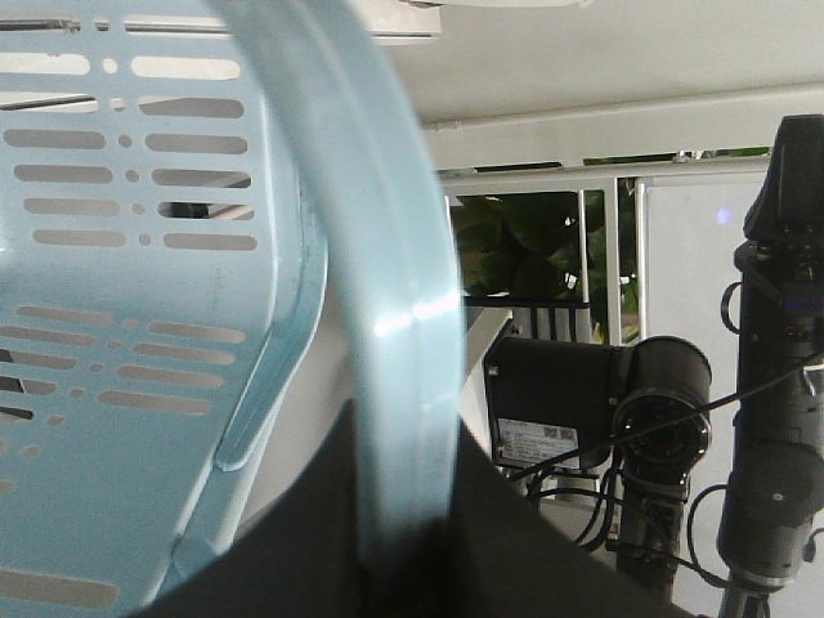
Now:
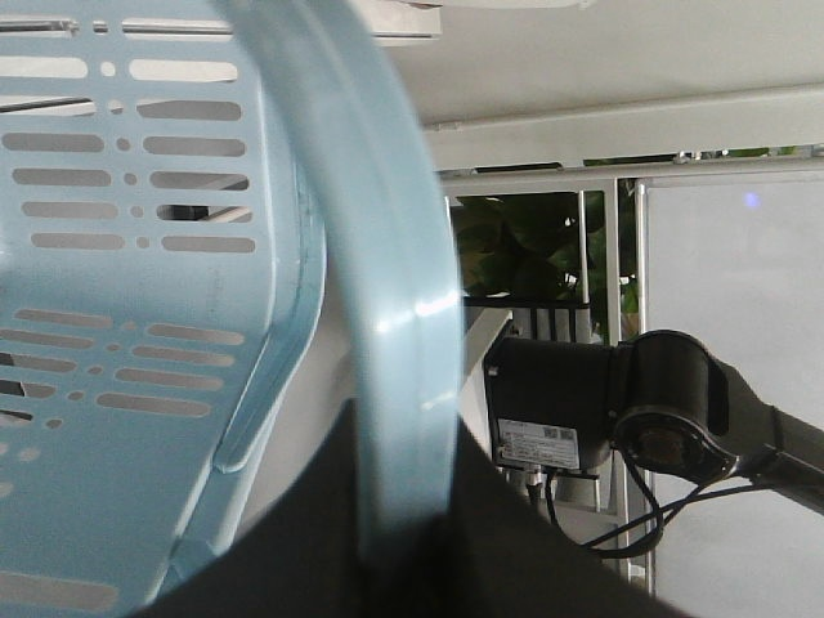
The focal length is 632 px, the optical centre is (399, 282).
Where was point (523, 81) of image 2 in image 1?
[523, 80]
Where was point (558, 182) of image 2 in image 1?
[557, 181]
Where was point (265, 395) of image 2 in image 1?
[262, 398]
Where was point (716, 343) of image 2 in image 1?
[715, 345]
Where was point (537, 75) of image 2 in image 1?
[537, 74]
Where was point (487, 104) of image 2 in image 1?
[487, 104]
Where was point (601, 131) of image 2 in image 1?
[602, 131]
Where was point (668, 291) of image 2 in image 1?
[669, 291]
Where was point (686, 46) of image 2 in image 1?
[687, 45]
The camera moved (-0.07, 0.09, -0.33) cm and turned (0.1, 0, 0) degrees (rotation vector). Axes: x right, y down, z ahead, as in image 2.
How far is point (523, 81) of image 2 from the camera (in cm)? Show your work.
Same point in image 1: (523, 80)
Lens distortion: small
Without the rotation = (523, 80) rotated by (-0.1, 0, 0) degrees = (523, 81)
Disparity in x = 523 - 523 = 0 px, too small to triangulate
Depth: about 125.5 cm
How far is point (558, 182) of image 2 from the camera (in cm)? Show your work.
Same point in image 1: (557, 181)
Lens distortion: small
Without the rotation = (557, 181) rotated by (-0.1, 0, 0) degrees = (557, 182)
Disparity in x = 557 - 558 = -1 px, too small to triangulate
Depth: about 105.3 cm
